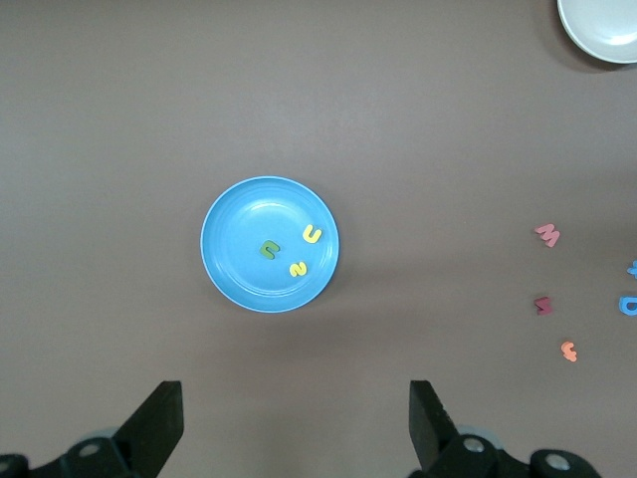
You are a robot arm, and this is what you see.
| the blue plate at (271, 263) est. width (cm) | 19.6 |
